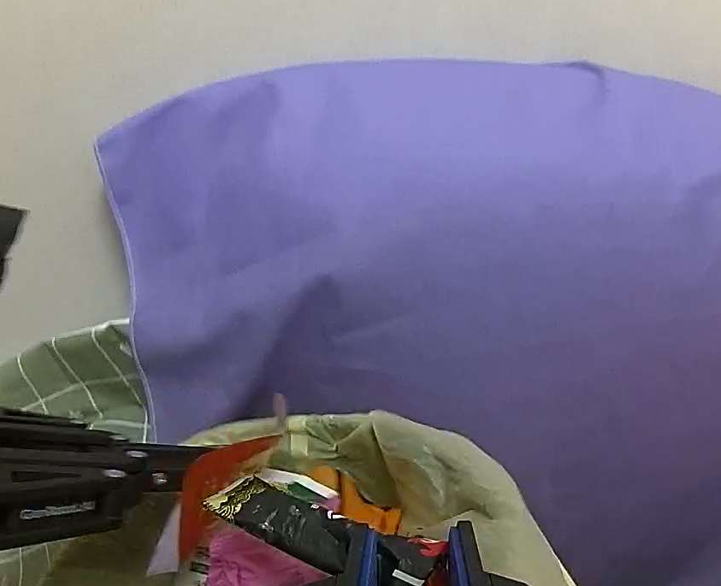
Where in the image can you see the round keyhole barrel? No round keyhole barrel visible.
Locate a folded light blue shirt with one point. Not in the image.
